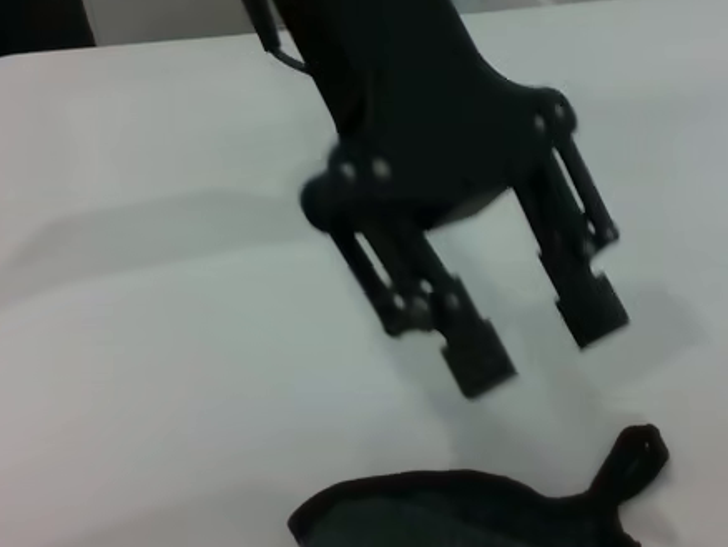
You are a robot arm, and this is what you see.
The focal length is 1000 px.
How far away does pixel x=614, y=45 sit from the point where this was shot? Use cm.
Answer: 67.6 cm.
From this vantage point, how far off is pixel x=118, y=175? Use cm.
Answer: 56.9 cm.
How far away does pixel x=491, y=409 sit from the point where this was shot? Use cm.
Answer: 40.4 cm.
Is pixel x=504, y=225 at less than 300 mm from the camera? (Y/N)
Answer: N.
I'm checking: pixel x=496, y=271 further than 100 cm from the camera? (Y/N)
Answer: N.
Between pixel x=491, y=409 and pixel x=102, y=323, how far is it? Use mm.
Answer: 182 mm.
